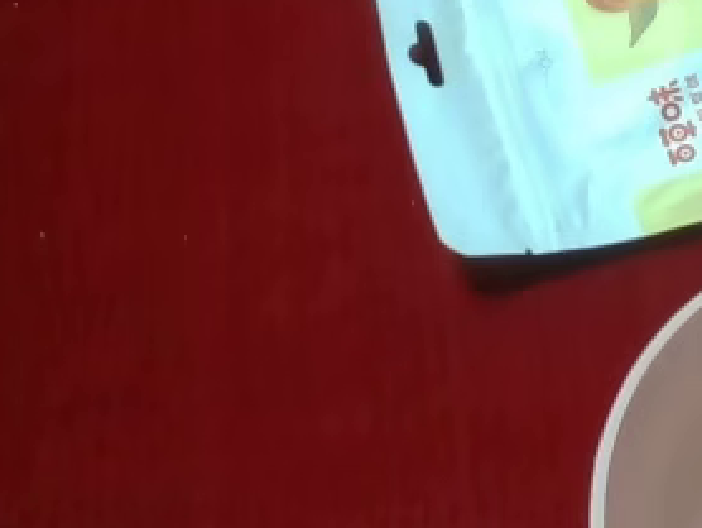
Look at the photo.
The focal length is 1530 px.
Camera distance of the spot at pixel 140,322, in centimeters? Roughly 42.4 centimeters.
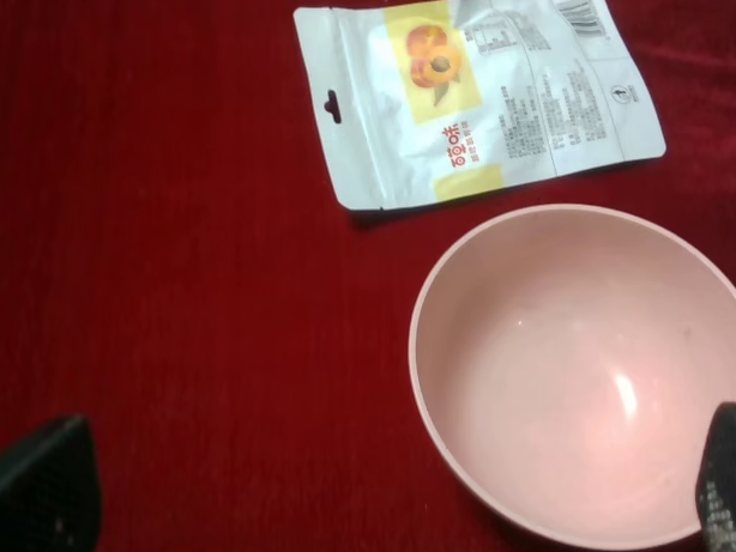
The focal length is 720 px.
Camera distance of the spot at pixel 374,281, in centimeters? Roughly 39.2 centimeters.
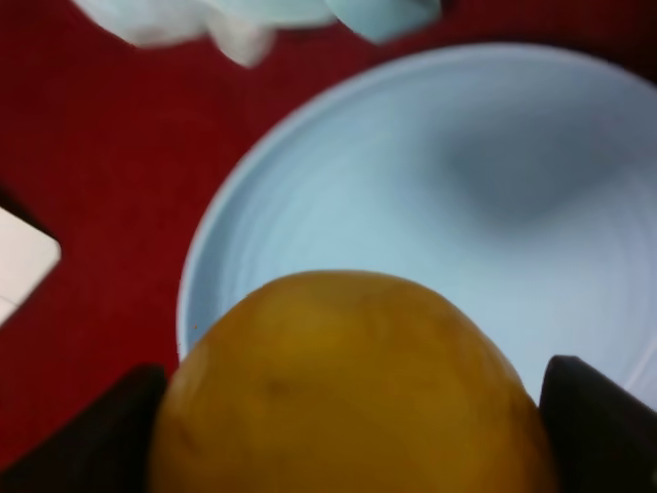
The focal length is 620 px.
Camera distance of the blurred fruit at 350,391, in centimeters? Roughly 8.9 centimeters.
